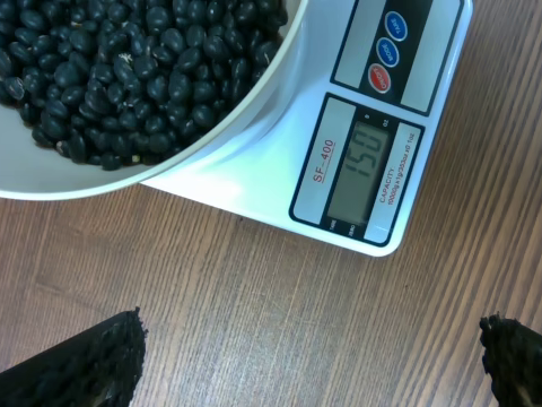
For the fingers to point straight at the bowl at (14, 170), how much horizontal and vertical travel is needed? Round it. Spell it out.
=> left eleven centimetres; up three centimetres
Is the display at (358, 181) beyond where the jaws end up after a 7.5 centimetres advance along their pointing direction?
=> yes
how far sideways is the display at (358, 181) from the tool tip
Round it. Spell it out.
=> right two centimetres
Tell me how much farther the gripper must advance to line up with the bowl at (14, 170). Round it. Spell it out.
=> five centimetres
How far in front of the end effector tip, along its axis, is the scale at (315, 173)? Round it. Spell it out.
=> eleven centimetres
